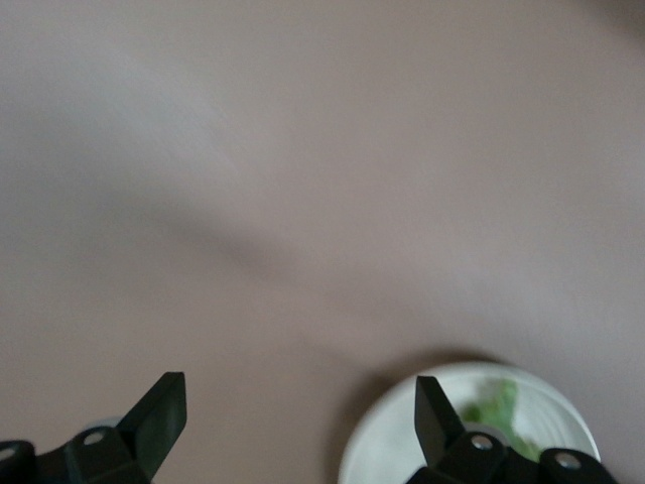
**Question:** How far back from the lens is the beige plate located at (387, 448)?
A: 0.188 m B: 0.297 m C: 0.471 m
**Answer:** B: 0.297 m

**Question:** Depth estimate for the spot at (611, 150), please.
A: 0.291 m B: 0.157 m
**Answer:** A: 0.291 m

**Question:** What depth would a depth sensor at the camera report for the spot at (381, 207)?
A: 0.079 m B: 0.295 m C: 0.041 m D: 0.153 m
**Answer:** B: 0.295 m

**Question:** camera to the spot at (87, 456) longer than camera to the spot at (67, 411)?
A: Yes B: No
**Answer:** B: No

